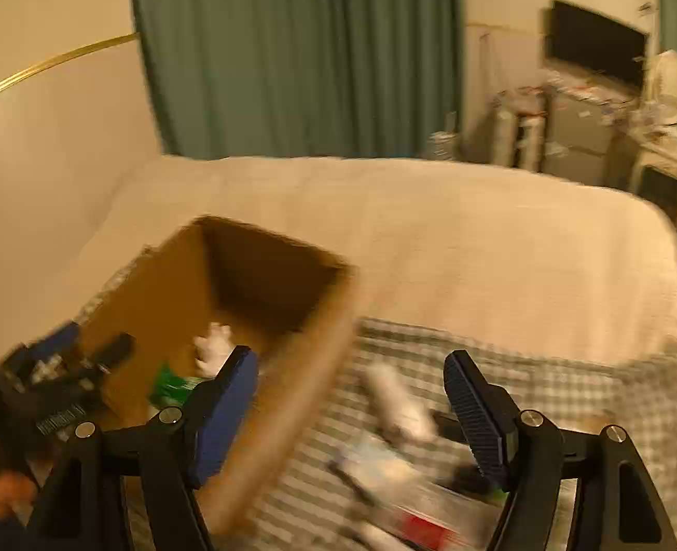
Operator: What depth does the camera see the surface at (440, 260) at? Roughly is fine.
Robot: 41 centimeters
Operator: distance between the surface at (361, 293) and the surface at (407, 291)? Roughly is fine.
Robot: 6 centimeters
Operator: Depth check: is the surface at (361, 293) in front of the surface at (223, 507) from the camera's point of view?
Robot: no
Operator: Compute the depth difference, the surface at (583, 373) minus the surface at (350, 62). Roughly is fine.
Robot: -160 centimeters
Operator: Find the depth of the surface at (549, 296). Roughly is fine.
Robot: 37 centimeters
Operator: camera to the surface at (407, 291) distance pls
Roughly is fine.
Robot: 40 centimeters
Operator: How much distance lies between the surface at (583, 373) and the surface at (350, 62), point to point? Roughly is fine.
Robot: 228 centimeters
